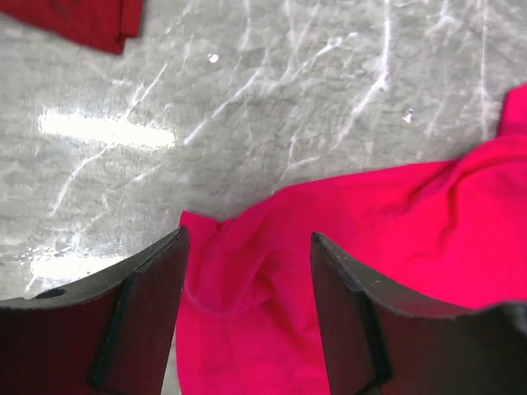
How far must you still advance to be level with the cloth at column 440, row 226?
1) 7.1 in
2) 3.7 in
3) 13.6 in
2

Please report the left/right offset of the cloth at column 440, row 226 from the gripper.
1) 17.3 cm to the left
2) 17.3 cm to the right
2

